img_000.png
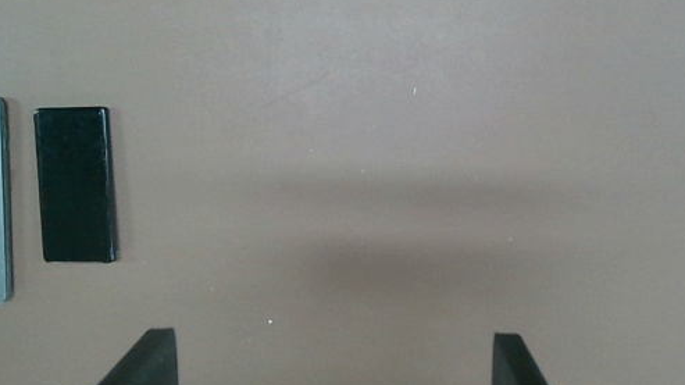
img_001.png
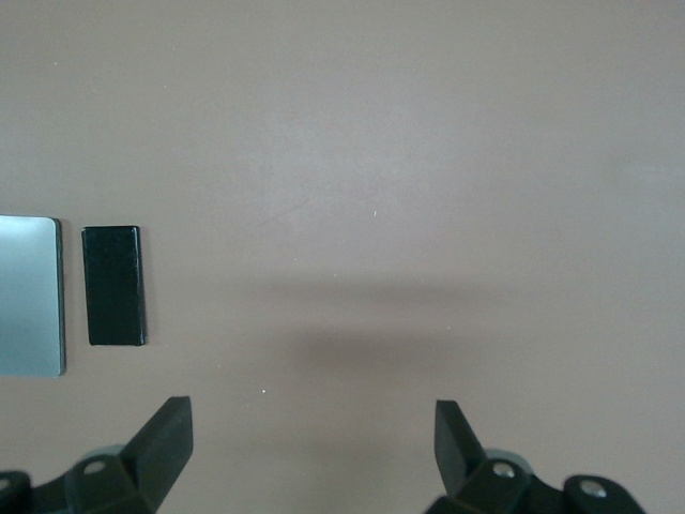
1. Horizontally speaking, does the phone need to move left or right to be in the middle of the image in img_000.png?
right
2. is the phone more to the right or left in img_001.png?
left
